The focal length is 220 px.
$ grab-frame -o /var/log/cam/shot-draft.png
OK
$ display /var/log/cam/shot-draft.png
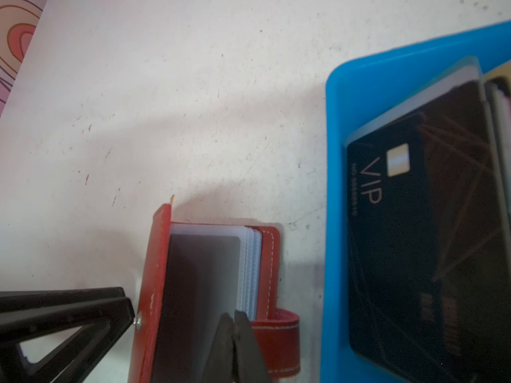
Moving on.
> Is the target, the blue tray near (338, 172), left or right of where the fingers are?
I'm going with right.
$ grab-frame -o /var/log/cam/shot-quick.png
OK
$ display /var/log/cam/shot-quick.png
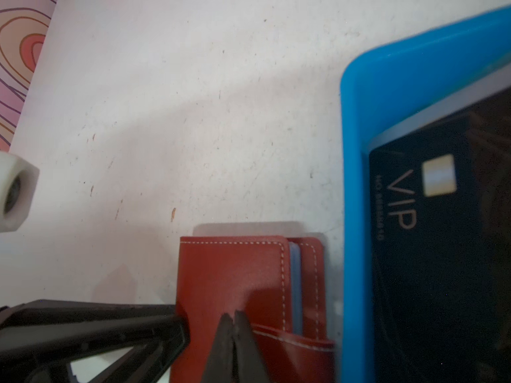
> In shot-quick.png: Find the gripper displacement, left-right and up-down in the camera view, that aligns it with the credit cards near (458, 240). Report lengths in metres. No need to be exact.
Move 0.07 m right and 0.05 m up.
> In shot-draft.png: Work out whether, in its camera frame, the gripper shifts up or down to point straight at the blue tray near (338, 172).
Up.
